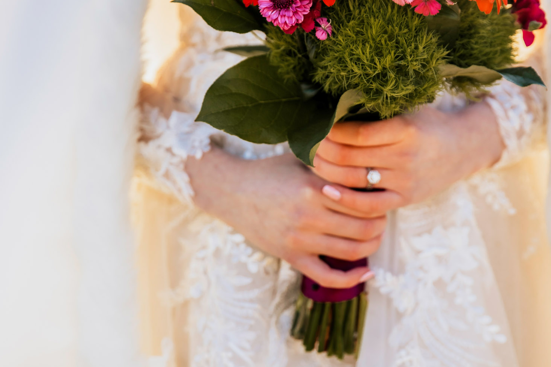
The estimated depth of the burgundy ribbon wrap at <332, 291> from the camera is 73.8 cm.
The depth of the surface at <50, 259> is 77.1 cm.
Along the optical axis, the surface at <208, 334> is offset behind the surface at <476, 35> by 10.8 cm.
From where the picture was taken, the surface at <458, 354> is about 74.5 cm away.
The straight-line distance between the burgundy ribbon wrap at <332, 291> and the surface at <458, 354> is 12.9 cm.
